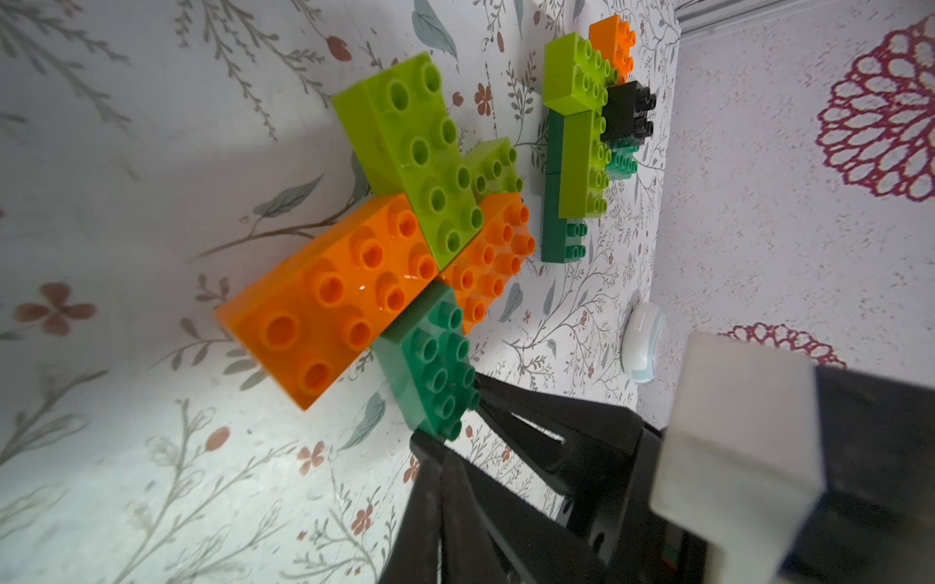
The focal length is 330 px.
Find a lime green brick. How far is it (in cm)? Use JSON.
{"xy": [401, 128], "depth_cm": 10.5}
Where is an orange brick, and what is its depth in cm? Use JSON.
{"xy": [307, 319], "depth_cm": 8.9}
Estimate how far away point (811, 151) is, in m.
0.468
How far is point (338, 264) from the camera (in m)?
0.094
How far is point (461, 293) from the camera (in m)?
0.136
